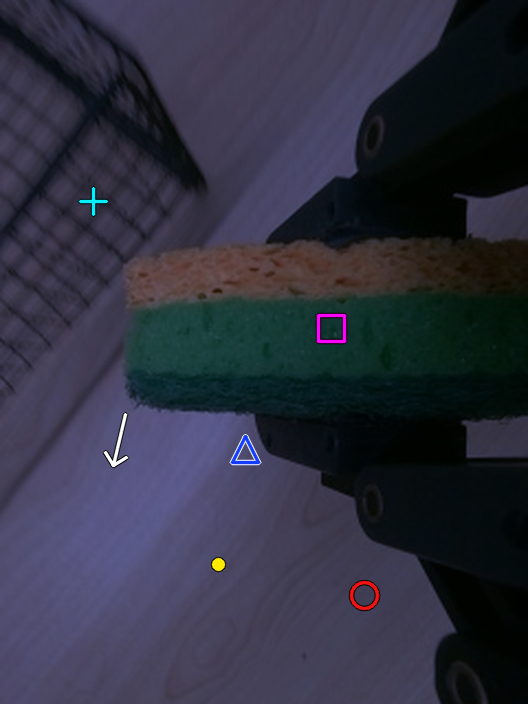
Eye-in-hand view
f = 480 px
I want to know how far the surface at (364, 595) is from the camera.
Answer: Approximately 19 cm
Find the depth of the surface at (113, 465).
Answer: Approximately 21 cm
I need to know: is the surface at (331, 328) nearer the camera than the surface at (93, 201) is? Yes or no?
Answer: Yes
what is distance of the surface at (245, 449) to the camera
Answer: Approximately 20 cm
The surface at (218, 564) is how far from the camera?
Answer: Approximately 20 cm
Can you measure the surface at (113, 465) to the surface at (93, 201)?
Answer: Approximately 12 cm
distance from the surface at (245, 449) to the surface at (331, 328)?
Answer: Approximately 14 cm
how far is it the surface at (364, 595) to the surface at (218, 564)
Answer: Approximately 6 cm
